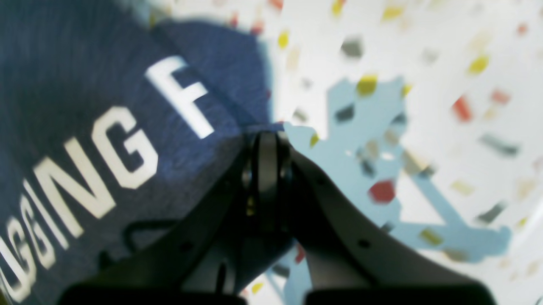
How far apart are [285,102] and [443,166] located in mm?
92

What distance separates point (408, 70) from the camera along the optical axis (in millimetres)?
130

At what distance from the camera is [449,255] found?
0.391 feet

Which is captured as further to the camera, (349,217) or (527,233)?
(527,233)

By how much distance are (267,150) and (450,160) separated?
101mm

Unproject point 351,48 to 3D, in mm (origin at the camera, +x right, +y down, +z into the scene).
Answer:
(46, -61, 135)

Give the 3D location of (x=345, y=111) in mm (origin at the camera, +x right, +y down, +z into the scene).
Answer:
(41, -24, 133)

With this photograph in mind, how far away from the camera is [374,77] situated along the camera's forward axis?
0.433 ft

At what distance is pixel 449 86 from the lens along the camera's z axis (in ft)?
0.413

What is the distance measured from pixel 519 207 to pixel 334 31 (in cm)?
13.4

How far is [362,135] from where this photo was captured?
5.15 inches

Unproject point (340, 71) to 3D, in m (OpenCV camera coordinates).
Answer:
(0.039, -0.047, 0.135)

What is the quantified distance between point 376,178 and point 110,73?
16.9cm

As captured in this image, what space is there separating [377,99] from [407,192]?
0.053m

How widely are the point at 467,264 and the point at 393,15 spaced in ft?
0.461

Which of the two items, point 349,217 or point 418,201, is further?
point 418,201

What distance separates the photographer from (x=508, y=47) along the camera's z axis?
0.402 feet

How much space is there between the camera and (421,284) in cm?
4.7

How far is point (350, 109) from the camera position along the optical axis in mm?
133

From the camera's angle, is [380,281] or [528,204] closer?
[380,281]

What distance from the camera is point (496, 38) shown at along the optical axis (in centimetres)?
12.4
